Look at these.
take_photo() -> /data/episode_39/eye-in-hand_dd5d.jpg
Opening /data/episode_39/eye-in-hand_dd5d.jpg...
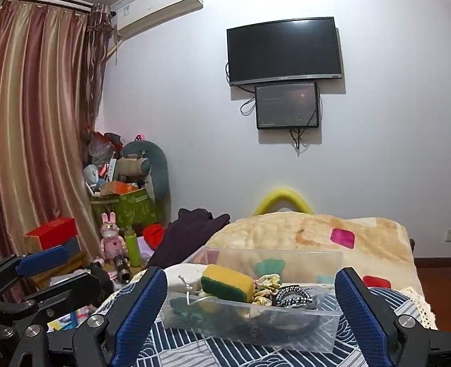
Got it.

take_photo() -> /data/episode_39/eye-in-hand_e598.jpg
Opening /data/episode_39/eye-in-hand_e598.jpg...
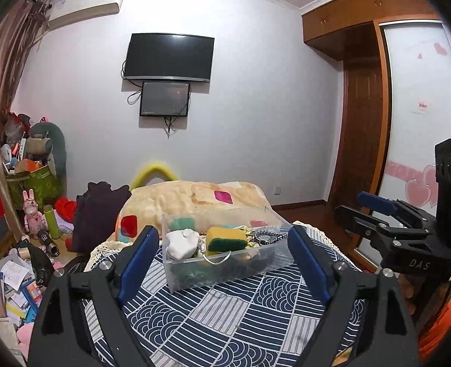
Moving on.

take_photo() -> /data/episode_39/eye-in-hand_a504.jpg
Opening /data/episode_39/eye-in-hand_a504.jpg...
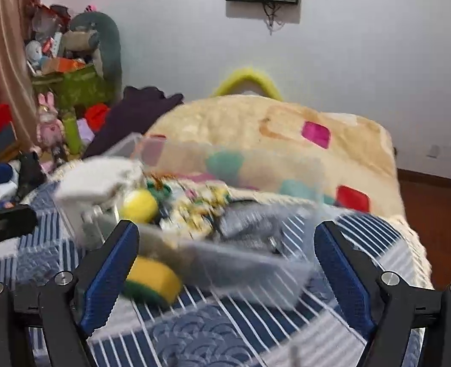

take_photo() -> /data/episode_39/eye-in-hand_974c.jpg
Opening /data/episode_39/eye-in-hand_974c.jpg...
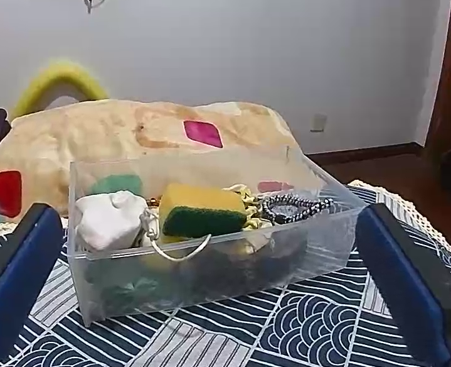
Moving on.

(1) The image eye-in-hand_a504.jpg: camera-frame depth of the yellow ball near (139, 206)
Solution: 0.24 m.
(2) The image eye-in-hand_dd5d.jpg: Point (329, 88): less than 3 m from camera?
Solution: Yes.
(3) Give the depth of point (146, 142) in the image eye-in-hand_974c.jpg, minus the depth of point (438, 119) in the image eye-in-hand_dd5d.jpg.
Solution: -0.31 m.
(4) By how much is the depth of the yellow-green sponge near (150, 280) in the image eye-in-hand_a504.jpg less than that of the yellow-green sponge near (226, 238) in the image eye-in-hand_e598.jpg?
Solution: 0.08 m.
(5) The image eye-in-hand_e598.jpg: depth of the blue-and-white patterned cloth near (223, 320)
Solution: 0.22 m.
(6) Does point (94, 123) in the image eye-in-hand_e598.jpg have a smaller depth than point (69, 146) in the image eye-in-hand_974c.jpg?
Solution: No.
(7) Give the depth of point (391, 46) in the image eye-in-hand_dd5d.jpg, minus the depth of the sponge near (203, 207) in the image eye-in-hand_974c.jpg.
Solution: 0.84 m.
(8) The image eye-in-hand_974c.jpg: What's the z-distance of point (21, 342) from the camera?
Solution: 0.26 m.
